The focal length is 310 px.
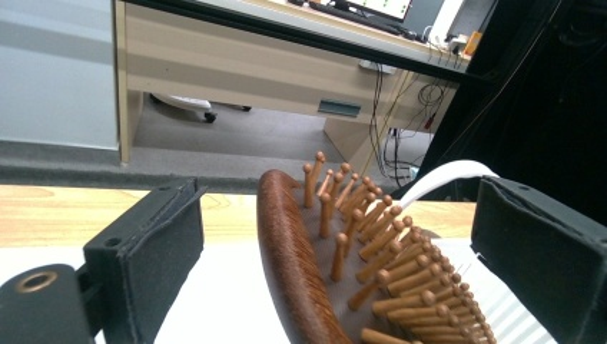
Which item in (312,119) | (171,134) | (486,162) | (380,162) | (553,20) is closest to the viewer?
(553,20)

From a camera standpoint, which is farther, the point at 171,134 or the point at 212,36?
the point at 171,134

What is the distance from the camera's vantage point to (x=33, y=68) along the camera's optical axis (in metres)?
1.005

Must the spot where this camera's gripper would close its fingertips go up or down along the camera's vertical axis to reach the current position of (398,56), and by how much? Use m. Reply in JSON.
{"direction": "up", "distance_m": 0.384}

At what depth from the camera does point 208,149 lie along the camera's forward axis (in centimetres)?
153.1

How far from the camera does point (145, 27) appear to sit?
1.046m

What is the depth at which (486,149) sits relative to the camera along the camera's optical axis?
1.285 meters

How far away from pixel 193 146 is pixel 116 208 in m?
1.281

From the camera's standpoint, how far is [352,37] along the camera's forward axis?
123.6cm

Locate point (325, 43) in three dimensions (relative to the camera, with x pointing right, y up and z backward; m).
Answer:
(0.064, 0.385, -0.930)

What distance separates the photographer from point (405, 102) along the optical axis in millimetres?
1515

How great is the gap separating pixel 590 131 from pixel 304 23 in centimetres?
109.6

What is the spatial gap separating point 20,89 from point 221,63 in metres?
0.663

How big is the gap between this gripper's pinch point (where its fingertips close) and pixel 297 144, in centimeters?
173.3

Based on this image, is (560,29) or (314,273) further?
(560,29)

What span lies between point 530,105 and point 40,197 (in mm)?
1483

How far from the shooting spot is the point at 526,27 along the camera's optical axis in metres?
1.093

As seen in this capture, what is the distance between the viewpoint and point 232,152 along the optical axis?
1568mm

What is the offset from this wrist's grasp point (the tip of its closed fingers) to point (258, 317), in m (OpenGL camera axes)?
(-0.044, -0.100, -0.115)

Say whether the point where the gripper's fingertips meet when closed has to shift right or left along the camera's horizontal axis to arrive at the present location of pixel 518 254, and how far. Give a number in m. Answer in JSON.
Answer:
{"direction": "right", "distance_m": 0.046}

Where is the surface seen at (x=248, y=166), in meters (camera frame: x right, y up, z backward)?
(-0.269, 0.024, -1.499)

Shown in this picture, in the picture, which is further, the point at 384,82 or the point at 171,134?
the point at 171,134

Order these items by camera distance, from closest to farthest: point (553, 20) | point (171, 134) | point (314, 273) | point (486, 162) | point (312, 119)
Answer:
point (314, 273) < point (553, 20) < point (486, 162) < point (171, 134) < point (312, 119)

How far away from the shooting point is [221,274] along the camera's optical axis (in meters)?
0.250

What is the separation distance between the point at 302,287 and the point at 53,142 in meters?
1.446

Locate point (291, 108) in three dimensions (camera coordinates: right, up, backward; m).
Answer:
(-0.058, 0.284, -1.387)

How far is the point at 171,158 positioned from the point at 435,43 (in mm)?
1352
